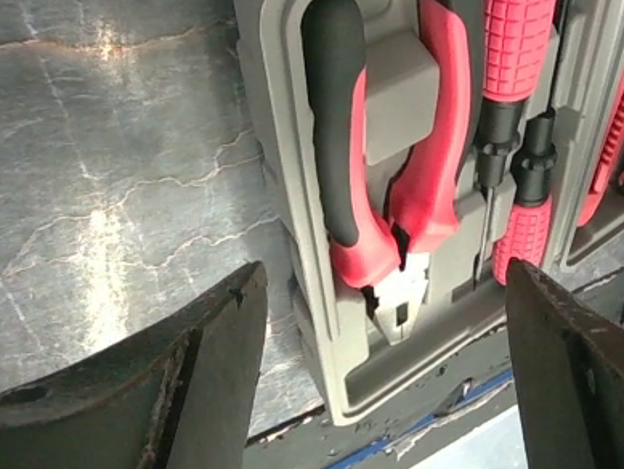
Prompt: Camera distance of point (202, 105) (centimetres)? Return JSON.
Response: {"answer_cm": 15.7}

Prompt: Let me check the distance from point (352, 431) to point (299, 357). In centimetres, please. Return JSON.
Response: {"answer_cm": 9.4}

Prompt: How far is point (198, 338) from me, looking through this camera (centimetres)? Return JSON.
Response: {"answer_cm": 10.0}

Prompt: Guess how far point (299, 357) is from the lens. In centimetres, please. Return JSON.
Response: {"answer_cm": 25.9}

